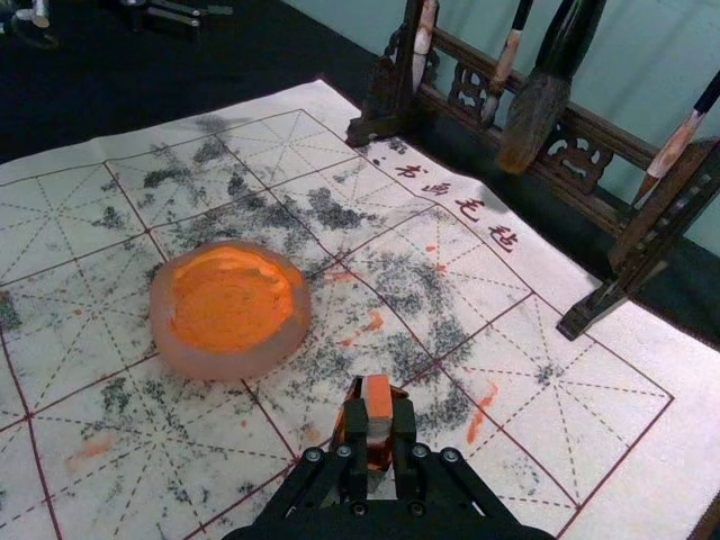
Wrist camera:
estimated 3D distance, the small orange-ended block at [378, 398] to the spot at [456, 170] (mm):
289
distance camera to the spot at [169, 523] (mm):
196
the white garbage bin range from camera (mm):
No white garbage bin visible.
